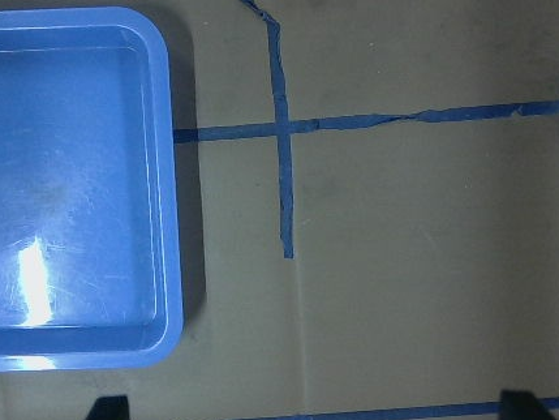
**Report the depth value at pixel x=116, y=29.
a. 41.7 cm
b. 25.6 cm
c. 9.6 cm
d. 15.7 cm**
a.

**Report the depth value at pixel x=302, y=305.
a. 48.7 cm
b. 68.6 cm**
a.

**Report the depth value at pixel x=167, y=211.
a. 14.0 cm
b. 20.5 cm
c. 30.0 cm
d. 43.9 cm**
d.

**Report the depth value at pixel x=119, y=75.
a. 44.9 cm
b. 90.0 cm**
a.

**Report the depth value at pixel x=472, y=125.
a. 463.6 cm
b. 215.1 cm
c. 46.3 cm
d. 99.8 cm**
c.

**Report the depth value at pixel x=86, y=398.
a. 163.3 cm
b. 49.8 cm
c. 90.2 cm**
b.

